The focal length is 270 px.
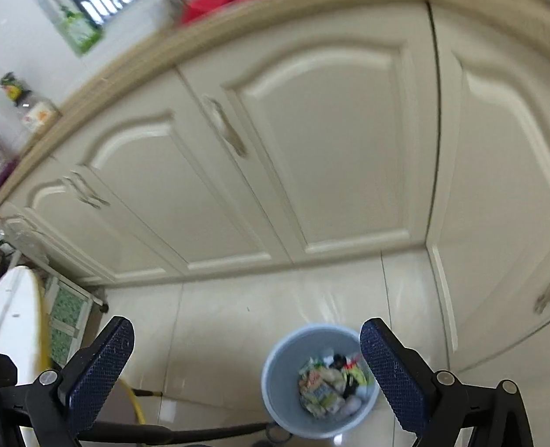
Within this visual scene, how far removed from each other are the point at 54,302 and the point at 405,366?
1.279 m

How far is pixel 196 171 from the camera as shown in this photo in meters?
0.565

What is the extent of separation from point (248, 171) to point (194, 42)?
0.964ft

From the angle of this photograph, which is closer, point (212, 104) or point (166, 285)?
point (212, 104)

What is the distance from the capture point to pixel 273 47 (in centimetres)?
35.1

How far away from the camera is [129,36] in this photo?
0.734 m

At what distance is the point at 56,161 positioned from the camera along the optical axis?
50.1cm

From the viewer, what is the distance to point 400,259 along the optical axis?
0.842m

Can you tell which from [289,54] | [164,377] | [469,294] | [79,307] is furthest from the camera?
[79,307]

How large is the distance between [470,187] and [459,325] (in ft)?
1.211

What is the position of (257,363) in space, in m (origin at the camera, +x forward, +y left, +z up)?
(0.789, 0.048, -0.449)

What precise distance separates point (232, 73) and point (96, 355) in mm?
433

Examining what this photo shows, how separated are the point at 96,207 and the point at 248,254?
0.492 meters

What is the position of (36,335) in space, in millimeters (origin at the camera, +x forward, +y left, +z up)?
(173, 235, -108)

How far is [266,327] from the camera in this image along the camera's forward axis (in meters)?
0.858

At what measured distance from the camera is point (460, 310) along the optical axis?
0.534 metres

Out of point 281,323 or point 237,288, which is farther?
point 237,288

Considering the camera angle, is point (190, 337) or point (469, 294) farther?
point (190, 337)

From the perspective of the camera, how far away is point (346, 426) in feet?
1.437

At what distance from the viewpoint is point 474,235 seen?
0.422m

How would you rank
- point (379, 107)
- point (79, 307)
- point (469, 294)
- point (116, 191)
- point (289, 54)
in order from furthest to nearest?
point (79, 307) → point (116, 191) → point (469, 294) → point (379, 107) → point (289, 54)

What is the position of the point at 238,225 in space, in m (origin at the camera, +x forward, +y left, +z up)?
(0.727, 0.098, -0.006)

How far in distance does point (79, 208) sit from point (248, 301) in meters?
0.654
